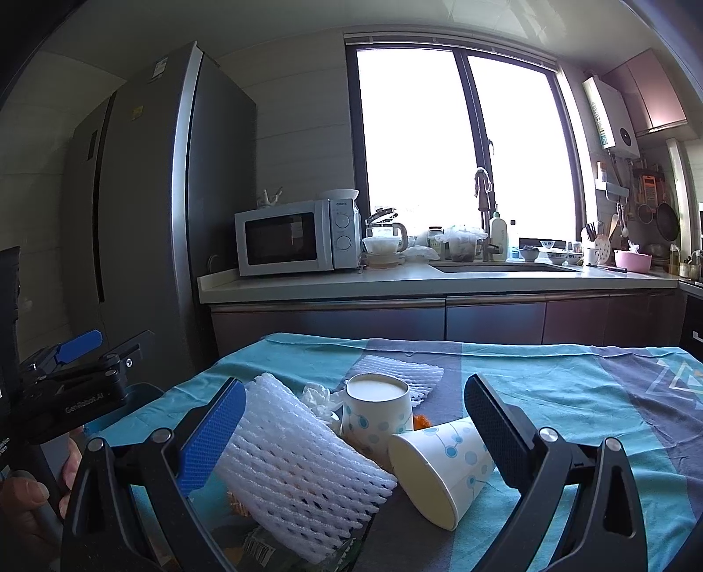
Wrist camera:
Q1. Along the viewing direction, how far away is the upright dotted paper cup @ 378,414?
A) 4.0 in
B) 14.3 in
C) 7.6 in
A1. C)

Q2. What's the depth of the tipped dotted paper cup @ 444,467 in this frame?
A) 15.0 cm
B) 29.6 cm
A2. A)

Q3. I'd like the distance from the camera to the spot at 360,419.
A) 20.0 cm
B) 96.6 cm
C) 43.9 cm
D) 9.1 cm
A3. A)

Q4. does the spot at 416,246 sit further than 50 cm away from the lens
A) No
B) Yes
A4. B)

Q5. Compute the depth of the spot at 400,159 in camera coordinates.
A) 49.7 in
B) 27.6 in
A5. A)

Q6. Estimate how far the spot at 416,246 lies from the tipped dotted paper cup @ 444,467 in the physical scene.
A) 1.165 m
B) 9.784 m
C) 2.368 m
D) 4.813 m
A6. A)

